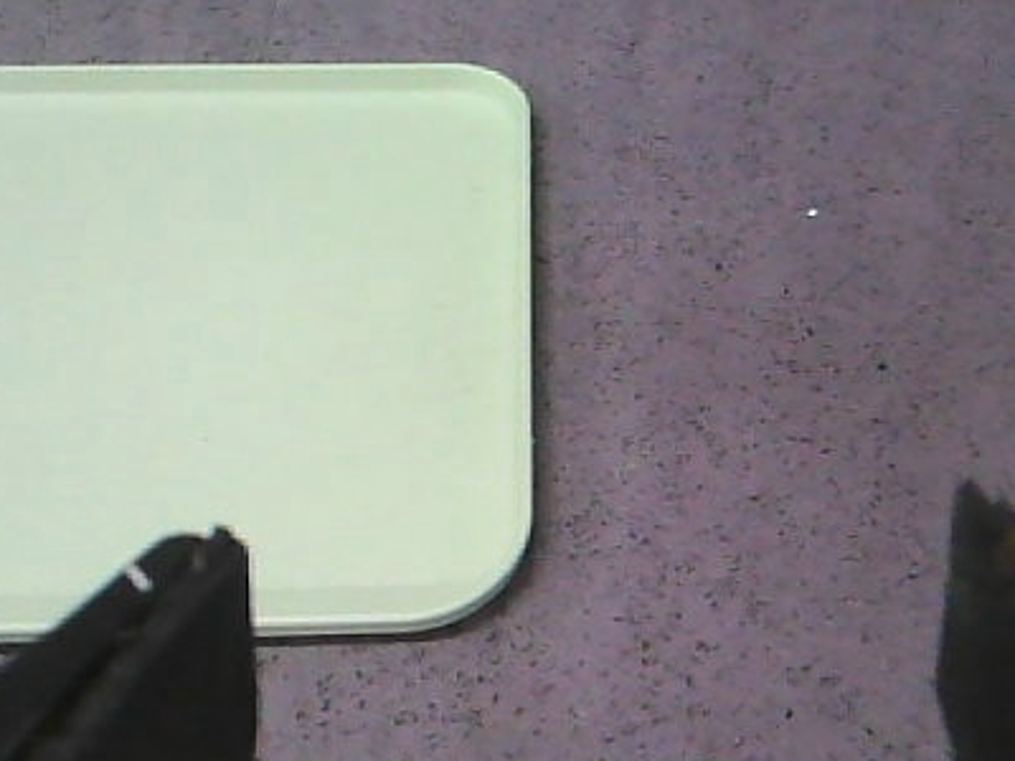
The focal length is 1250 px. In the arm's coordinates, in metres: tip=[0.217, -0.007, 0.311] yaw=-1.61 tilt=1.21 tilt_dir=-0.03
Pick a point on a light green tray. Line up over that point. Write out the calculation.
Light green tray: at (92, 313)
Going straight down, the gripper lands: below the image
Error right in the image: about -0.174 m
Error up in the image: about 0.246 m
Image right, in the arm's axes = (cos(yaw), sin(yaw)) = (cos(-1.61), sin(-1.61)) = (-0.039, -0.999)
Image up, in the arm's axes = (-sin(yaw), cos(yaw)) = (0.999, -0.039)
Move = error right * image right + error up * image up = -0.174 * (-0.039, -0.999) + 0.246 * (0.999, -0.039) = (0.253, 0.164) m
New position = tip + move = (0.217, -0.007) + (0.253, 0.164) = (0.470, 0.157) m
Length of the move = sqrt(0.253^2 + 0.164^2) = 0.302 m
Lined up before moving (within 0.02 m)? 0.302 >= 0.02, so no
